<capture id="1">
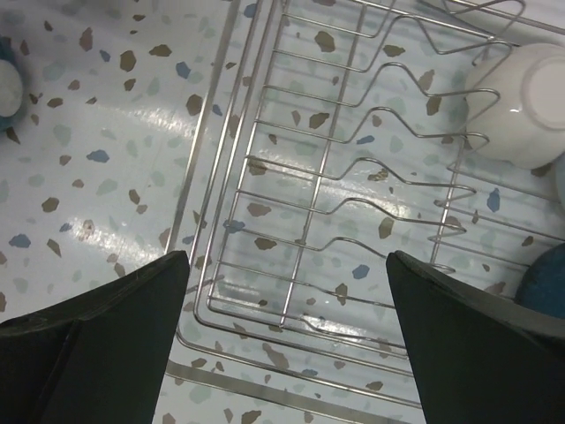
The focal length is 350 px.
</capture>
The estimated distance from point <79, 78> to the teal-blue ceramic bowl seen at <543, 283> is 16.6 inches.
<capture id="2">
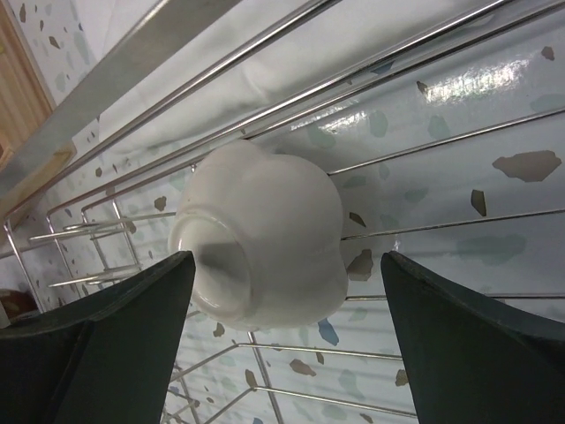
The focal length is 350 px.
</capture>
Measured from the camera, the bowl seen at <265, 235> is 5.3 inches away.
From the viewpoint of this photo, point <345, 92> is 6.4 inches away.
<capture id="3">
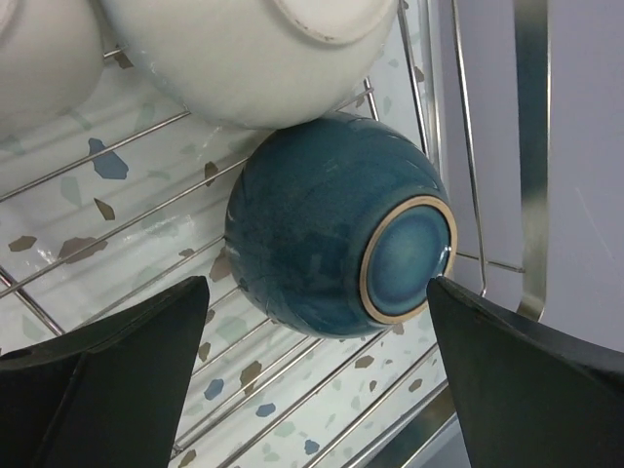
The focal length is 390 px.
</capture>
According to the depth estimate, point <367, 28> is 4.8 inches from the camera.
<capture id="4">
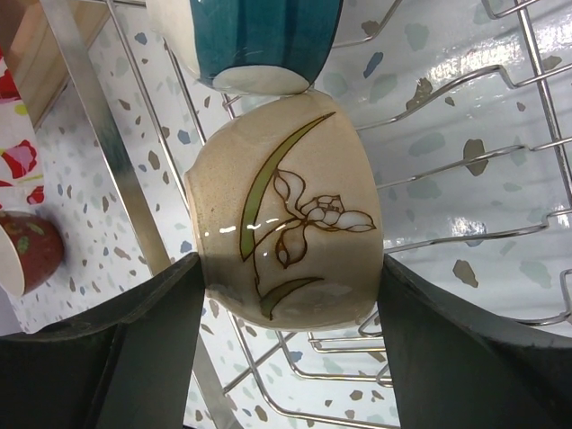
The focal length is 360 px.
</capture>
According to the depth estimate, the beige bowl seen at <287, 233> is 4.9 inches from the camera.
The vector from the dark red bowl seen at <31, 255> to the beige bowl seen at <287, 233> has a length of 17.3 inches.
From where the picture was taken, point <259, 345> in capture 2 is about 10.1 inches away.
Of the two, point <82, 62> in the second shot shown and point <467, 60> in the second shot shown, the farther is point <82, 62> in the second shot shown.
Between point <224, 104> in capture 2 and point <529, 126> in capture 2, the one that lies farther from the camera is point <224, 104> in capture 2.
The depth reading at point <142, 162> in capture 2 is 10.9 inches.
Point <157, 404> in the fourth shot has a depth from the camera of 3.8 inches.
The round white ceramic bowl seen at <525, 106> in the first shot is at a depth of 9.6 inches.
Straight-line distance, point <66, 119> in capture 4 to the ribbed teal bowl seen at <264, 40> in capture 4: 14.6 inches.
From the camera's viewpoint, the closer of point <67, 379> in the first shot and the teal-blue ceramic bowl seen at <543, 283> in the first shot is point <67, 379> in the first shot.
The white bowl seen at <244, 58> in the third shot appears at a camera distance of 4.7 inches.
